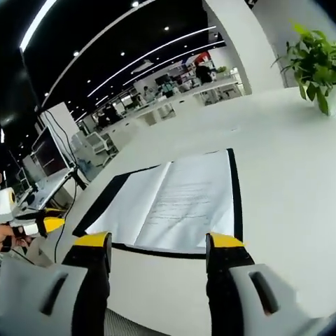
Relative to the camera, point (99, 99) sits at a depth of 500.1 cm.
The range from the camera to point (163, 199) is 34.3 cm.
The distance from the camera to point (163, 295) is 16.0 cm.
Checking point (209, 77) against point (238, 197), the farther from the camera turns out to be point (209, 77).
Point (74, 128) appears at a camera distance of 390.1 cm.
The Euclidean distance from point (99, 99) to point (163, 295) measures 626.9 cm.
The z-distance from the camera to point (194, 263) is 19.4 cm.
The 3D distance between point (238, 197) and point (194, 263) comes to 14.9 cm.
